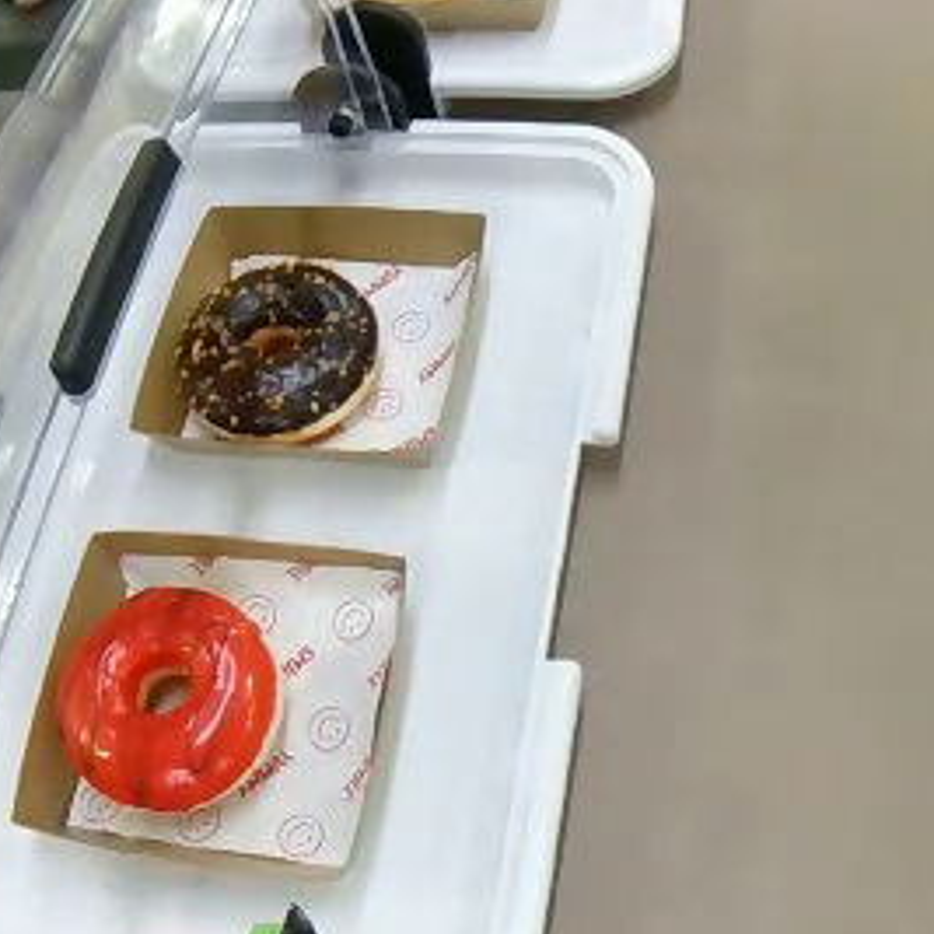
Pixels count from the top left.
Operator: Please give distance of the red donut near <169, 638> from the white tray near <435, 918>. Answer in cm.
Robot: Just about 15.2 cm.
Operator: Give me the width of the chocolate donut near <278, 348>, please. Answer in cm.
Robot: 9.0 cm
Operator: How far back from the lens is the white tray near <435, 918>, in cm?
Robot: 45.8 cm.
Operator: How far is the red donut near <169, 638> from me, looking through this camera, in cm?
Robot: 48.6 cm from the camera.
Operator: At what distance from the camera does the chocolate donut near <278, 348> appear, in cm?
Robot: Its depth is about 55.3 cm.
